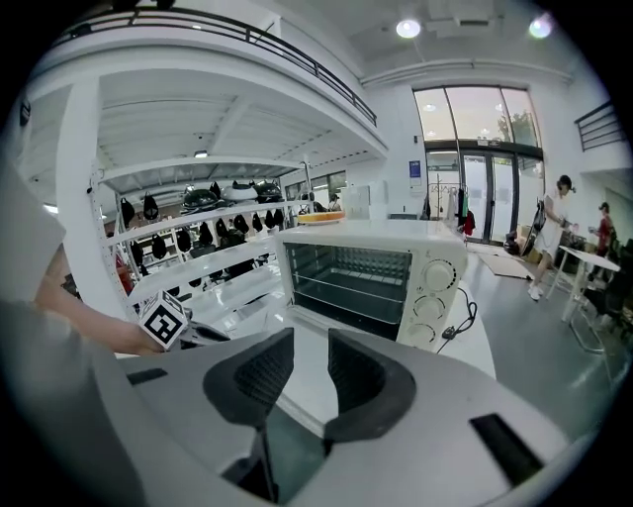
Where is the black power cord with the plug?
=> Next to the toaster oven, on its right
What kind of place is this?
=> A large indoor workshop or lab
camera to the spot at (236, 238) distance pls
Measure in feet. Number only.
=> 6.2
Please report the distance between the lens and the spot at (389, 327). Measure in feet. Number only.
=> 1.0
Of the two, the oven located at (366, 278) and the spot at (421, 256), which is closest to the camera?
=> spot at (421, 256)
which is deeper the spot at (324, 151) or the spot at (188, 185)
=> spot at (324, 151)
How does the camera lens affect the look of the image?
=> It gives a wide fisheye view with curved lines and dark corners.
